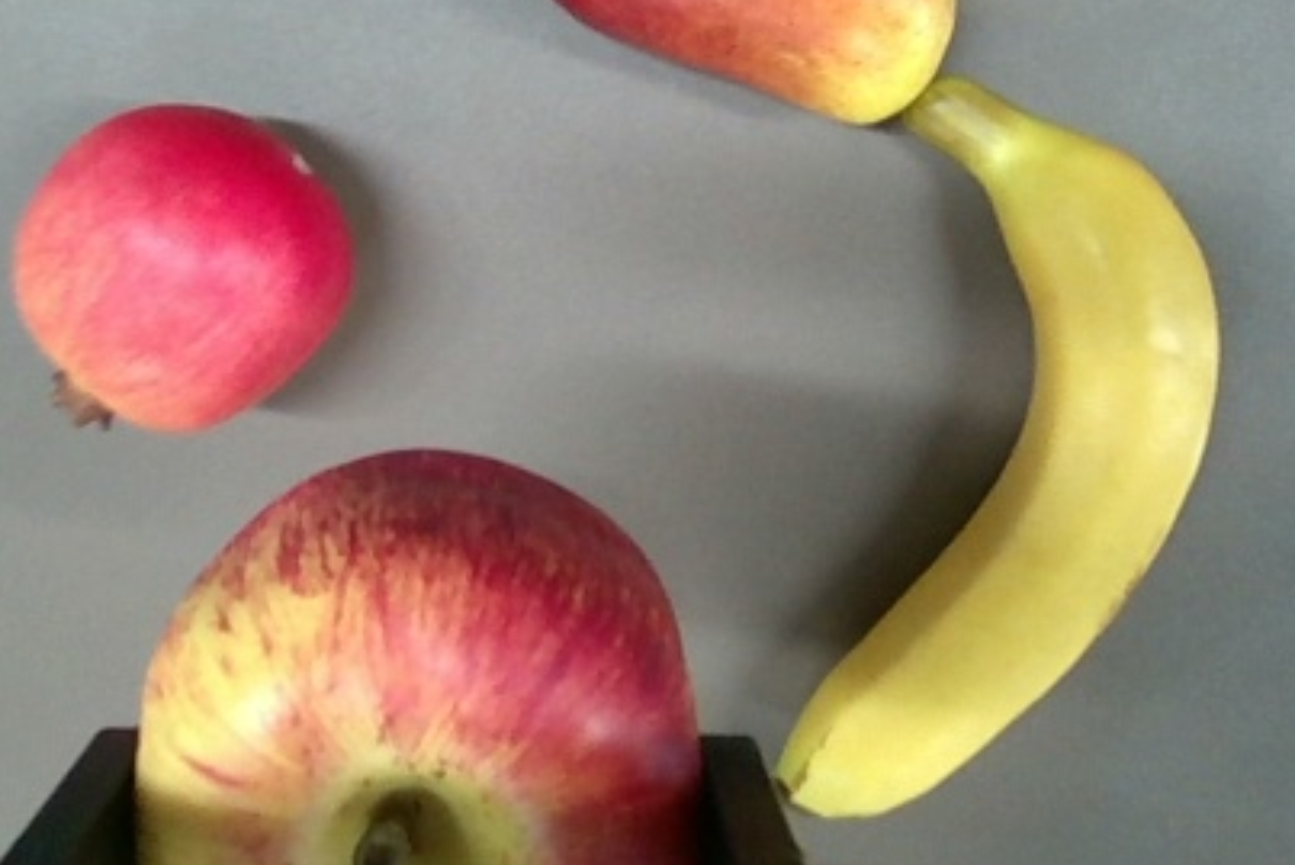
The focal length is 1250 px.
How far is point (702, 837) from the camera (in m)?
0.147
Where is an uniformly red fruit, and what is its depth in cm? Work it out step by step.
Pixel: (181, 252)
Edges: (27, 327), (332, 200)
Span in pixels = √((332 − 27)² + (327 − 200)²) = 330 px
Real span ≈ 7.8 cm
Depth = focal length × real span / span in pixels = 1250 × 7.8 / 330 = 29.5 cm
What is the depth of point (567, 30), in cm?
32.0
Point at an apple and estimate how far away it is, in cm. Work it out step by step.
Pixel: (416, 773)
Edges: (139, 766), (698, 766)
Span in pixels = 698 − 139 = 559 px
Real span ≈ 6.3 cm
Depth = focal length × real span / span in pixels = 1250 × 6.3 / 559 = 14.1 cm
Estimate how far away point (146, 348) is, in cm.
28.1
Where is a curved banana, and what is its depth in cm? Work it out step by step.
Pixel: (1058, 541)
Edges: (960, 766), (1082, 138)
Span in pixels = √((1082 − 960)² + (766 − 138)²) = 640 px
Real span ≈ 15.6 cm
Depth = focal length × real span / span in pixels = 1250 × 15.6 / 640 = 30.5 cm
